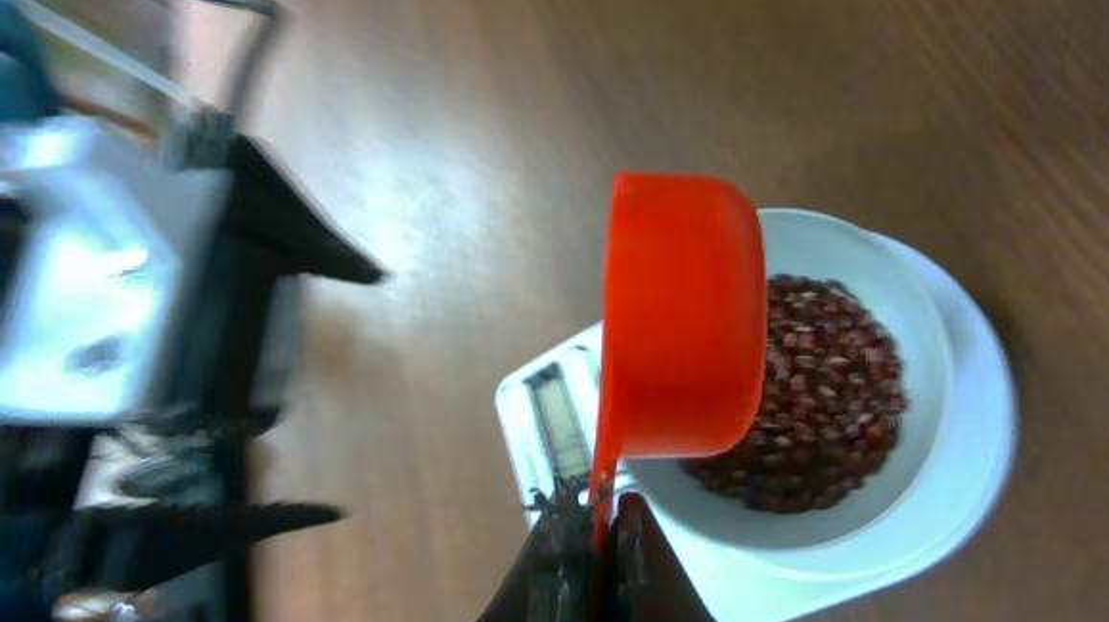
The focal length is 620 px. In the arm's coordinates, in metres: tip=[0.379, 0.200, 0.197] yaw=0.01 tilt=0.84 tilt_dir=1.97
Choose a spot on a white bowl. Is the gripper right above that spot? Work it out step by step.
White bowl: at (818, 247)
Where the gripper would land: (768, 517)
Offset right in the picture ≈ 0.028 m
Offset up in the picture ≈ 0.099 m
Picture right, in the arm's axes = (cos(yaw), sin(yaw)) = (cos(0.01), sin(0.01)) = (1.000, 0.010)
Picture up, in the arm's axes = (-sin(yaw), cos(yaw)) = (-0.010, 1.000)
Move = offset right × picture right + offset up × picture up = 0.028 × (1.000, 0.010) + 0.099 × (-0.010, 1.000) = (0.027, 0.099) m
New position = tip + move = (0.379, 0.200) + (0.027, 0.099) = (0.406, 0.299) m
Distance to move = √(0.027² + 0.099²) = 0.103 m
Lined up (within 0.02 m)? 0.103 ≥ 0.02, so no
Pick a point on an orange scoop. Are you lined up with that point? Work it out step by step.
Orange scoop: at (682, 366)
Where the gripper would land: (768, 517)
Offset right in the picture ≈ 0.014 m, ignoring height (the point only appears left of the landing spot because of the viewpoint)
Offset up in the picture ≈ 0.023 m
Picture right, in the arm's axes = (cos(yaw), sin(yaw)) = (cos(0.01), sin(0.01)) = (1.000, 0.010)
Picture up, in the arm's axes = (-sin(yaw), cos(yaw)) = (-0.010, 1.000)
Move = offset right × picture right + offset up × picture up = 0.014 × (1.000, 0.010) + 0.023 × (-0.010, 1.000) = (0.014, 0.023) m
New position = tip + move = (0.379, 0.200) + (0.014, 0.023) = (0.393, 0.223) m
Distance to move = √(0.014² + 0.023²) = 0.027 m
Lined up (within 0.02 m)? 0.027 ≥ 0.02, so no
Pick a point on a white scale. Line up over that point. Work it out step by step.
White scale: at (759, 594)
Where the gripper would land: (768, 517)
Offset right in the picture ≈ -0.011 m
Offset up in the picture ≈ -0.030 m
Picture right, in the arm's axes = (cos(yaw), sin(yaw)) = (cos(0.01), sin(0.01)) = (1.000, 0.010)
Picture up, in the arm's axes = (-sin(yaw), cos(yaw)) = (-0.010, 1.000)
Move = offset right × picture right + offset up × picture up = -0.011 × (1.000, 0.010) + (-0.030) × (-0.010, 1.000) = (-0.011, -0.030) m
New position = tip + move = (0.379, 0.200) + (-0.011, -0.030) = (0.368, 0.170) m
Distance to move = √((-0.011)² + (-0.030)²) = 0.032 m
Lined up before moving (within 0.02 m)? 0.032 ≥ 0.02, so no
